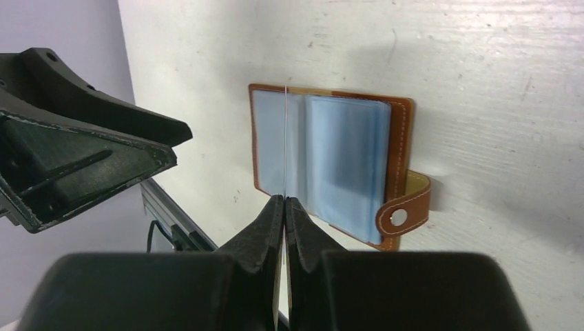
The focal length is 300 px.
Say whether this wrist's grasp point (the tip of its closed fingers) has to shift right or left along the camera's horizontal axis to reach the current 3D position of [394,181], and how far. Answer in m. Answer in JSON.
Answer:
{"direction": "right", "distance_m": 0.067}

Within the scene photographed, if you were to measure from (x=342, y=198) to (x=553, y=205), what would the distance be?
0.115 m

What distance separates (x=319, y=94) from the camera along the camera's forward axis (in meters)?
0.218

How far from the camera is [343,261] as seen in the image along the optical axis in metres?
0.033

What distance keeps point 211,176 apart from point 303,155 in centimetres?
19.8

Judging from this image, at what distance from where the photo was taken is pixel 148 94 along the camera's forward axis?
51.3cm

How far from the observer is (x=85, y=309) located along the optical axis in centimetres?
3.0

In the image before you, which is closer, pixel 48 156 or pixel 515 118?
pixel 515 118

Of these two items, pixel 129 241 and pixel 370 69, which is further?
pixel 129 241

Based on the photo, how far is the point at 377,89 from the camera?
0.597 feet

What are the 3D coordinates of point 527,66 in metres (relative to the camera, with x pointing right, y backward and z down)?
(0.101, -0.125, -0.042)

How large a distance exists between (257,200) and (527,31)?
256mm

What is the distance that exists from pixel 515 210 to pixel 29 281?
82.6 cm

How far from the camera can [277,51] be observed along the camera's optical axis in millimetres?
241

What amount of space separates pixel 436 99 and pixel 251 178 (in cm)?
21.0

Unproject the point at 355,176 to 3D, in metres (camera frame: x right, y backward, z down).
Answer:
(0.044, -0.201, 0.007)

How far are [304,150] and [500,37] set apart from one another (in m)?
0.140

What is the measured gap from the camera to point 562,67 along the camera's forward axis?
0.386 feet

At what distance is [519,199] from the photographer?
139 mm

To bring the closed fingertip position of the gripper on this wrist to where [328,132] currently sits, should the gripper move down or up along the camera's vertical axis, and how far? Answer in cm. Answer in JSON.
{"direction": "up", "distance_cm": 4.1}

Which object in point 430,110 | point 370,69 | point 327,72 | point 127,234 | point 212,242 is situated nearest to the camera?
point 430,110

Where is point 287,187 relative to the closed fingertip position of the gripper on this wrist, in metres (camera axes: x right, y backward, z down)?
(0.001, -0.113, 0.001)

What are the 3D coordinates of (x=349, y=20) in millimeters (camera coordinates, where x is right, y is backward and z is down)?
(37, -184, -90)

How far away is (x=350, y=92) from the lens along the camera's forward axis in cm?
19.8

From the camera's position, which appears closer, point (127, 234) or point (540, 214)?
point (540, 214)

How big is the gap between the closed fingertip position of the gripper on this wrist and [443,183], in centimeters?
9.0

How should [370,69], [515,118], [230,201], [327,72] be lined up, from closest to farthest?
1. [515,118]
2. [370,69]
3. [327,72]
4. [230,201]
